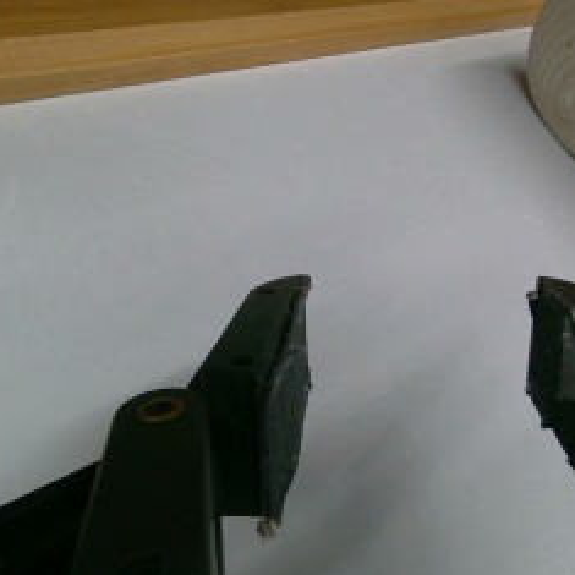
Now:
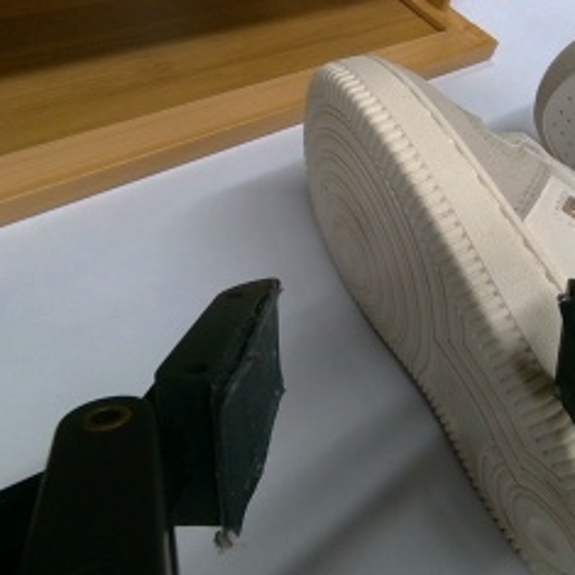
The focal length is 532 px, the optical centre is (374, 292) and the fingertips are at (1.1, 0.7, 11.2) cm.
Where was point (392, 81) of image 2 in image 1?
out of view
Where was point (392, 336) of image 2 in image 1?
out of view
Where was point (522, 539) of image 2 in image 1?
out of view
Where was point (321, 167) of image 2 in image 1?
[569, 30]
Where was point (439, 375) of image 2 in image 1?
out of view
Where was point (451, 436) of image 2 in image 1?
out of view
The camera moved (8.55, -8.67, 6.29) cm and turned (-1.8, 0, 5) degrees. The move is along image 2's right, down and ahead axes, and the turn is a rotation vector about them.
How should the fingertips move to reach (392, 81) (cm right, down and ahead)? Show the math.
Same point in image 1: out of view, so can't triangulate
Estimated depth ≈ 13.4 cm
Right of the camera = (x − centre x) × depth / focal length = (392 − 374) × 13.4 / 532 = 0.5 cm
Down from the camera = (y − centre y) × depth / focal length = (81 − 292) × 13.4 / 532 = -5.3 cm
Offset = (right, down, depth) − fingertips = (0.5, -5.3, 13.4) − (1.1, 0.7, 11.2) = (-0.6, -6.0, 2.2) cm
Would closing now pinch that exact spot? no
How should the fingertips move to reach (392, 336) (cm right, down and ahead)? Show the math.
Same point in image 1: out of view, so can't triangulate
Estimated depth ≈ 16.2 cm
Right of the camera = (x − centre x) × depth / focal length = (392 − 374) × 16.2 / 532 = 0.5 cm
Down from the camera = (y − centre y) × depth / focal length = (336 − 292) × 16.2 / 532 = 1.3 cm
Offset = (right, down, depth) − fingertips = (0.5, 1.3, 16.2) − (1.1, 0.7, 11.2) = (-0.6, 0.6, 5.0) cm
Would closing now pinch that exact spot? no
